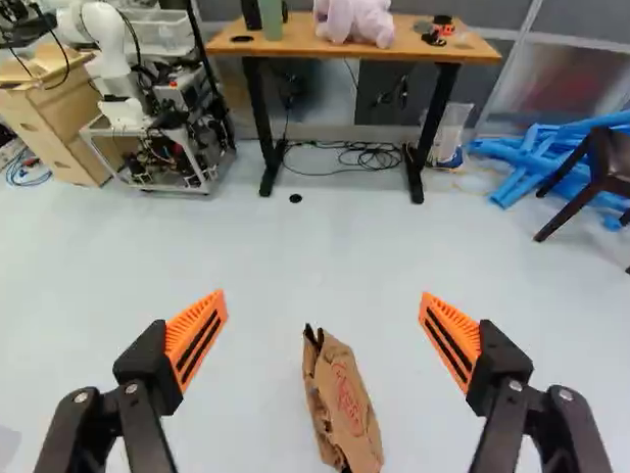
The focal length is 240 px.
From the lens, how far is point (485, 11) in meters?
1.16

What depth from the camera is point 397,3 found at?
3.864 feet

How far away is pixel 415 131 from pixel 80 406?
186.0cm

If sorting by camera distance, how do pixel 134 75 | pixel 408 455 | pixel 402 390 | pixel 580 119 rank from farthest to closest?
pixel 580 119, pixel 134 75, pixel 402 390, pixel 408 455

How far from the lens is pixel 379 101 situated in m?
1.46

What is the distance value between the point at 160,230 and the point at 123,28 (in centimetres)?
86.4

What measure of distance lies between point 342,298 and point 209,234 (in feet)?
2.57

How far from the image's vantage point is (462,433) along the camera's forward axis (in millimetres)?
726

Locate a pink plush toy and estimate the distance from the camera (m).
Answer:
[359, 15], 0.881 m

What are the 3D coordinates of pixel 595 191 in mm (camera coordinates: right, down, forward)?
(1172, -189, 952)

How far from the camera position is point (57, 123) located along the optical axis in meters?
1.27

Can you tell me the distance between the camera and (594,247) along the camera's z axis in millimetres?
1175

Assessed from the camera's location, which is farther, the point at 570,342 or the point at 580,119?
the point at 580,119

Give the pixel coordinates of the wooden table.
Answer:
[295,46]

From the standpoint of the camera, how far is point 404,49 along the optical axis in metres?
0.91

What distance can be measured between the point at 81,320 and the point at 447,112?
84.44 inches

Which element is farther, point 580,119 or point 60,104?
point 580,119

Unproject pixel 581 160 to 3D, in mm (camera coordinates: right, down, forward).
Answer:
(1508, -430, 1304)

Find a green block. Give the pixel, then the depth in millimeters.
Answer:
(269, 13), 906 millimeters

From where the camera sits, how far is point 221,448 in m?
0.76
